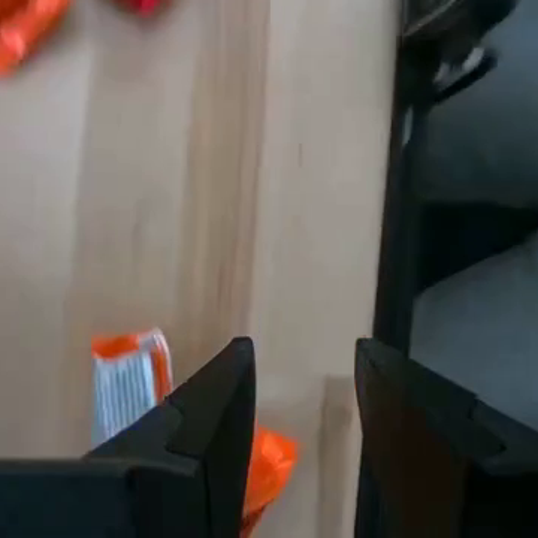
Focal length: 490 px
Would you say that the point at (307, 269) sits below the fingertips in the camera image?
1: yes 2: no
2
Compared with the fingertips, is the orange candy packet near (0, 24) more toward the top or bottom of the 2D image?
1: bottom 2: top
2
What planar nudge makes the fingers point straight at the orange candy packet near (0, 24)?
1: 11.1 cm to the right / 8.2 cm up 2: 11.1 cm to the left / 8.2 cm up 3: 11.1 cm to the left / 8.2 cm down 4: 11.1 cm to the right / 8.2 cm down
2
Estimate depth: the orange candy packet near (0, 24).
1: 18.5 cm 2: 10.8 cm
1
